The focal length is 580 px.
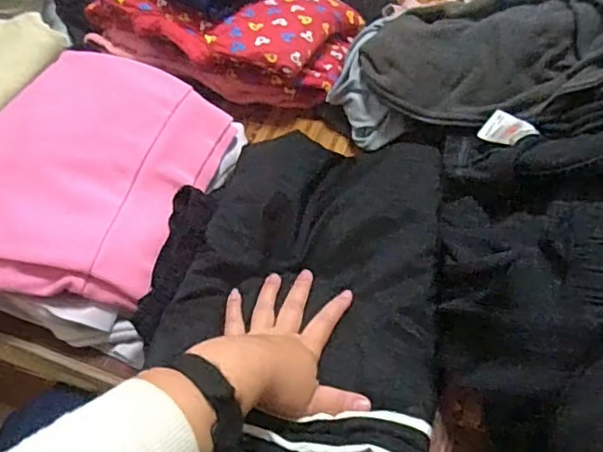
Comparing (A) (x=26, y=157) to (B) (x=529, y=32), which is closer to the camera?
(A) (x=26, y=157)

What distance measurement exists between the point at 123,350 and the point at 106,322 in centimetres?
3.2

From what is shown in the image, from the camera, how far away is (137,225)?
55.3cm

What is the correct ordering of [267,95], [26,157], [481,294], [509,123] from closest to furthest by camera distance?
[481,294] < [26,157] < [509,123] < [267,95]

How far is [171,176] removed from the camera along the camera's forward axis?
58.6 centimetres

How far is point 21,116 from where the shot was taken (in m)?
0.580

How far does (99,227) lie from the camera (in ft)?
1.757

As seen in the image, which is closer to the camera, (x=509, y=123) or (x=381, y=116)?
(x=509, y=123)

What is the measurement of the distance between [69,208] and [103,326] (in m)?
0.114

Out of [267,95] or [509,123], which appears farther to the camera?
[267,95]

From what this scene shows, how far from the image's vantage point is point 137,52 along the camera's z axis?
2.648 feet

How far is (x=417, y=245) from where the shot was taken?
554 millimetres

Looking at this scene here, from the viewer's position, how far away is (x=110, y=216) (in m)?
0.545

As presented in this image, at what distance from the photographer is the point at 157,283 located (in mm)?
526

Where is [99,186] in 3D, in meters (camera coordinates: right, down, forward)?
(-0.195, -0.038, 0.551)

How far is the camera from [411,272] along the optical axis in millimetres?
551

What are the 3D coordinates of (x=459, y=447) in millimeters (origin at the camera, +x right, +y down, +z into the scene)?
(125, 177, 474)

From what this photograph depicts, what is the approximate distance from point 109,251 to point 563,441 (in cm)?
39.3

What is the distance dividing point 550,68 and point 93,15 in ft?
2.076

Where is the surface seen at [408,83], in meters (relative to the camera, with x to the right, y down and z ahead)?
(0.116, -0.155, 0.625)

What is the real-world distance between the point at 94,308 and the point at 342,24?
0.499 m

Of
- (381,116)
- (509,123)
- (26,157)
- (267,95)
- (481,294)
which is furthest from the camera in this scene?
(267,95)

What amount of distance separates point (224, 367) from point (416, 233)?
241mm
